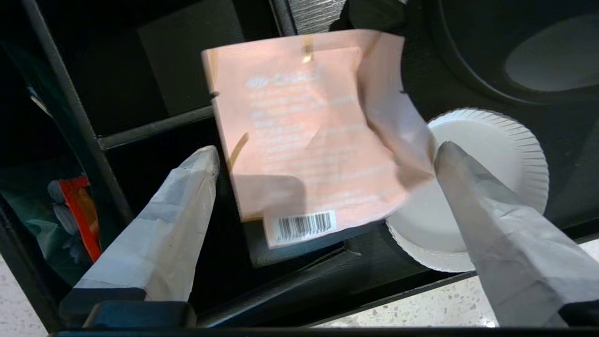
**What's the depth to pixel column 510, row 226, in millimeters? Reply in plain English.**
Pixel column 510, row 226 has a depth from the camera of 82 millimeters.

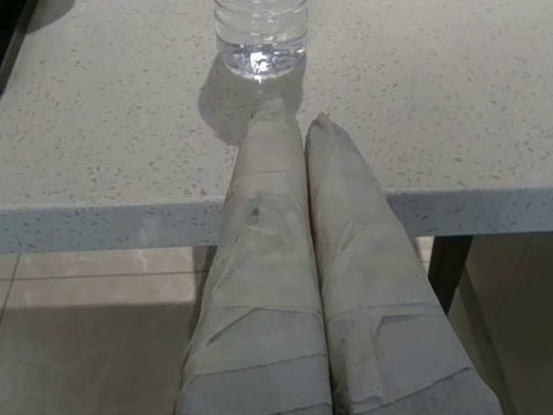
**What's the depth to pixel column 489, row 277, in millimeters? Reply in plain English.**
Pixel column 489, row 277 has a depth from the camera of 1239 millimeters.

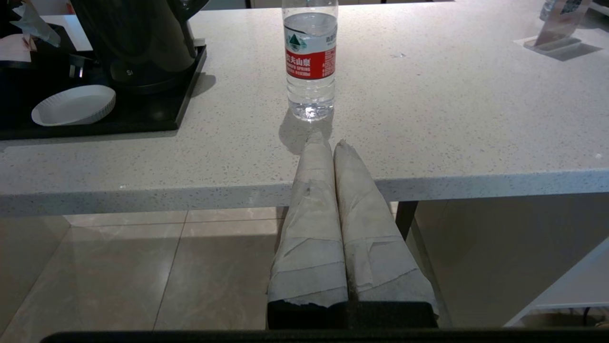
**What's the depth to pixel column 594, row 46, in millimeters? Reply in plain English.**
Pixel column 594, row 46 has a depth from the camera of 496 millimeters.

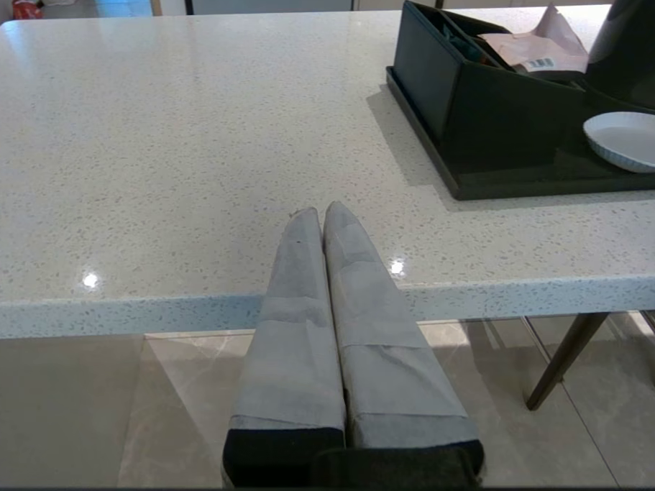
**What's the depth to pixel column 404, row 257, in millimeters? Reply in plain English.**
Pixel column 404, row 257 has a depth from the camera of 348 millimeters.

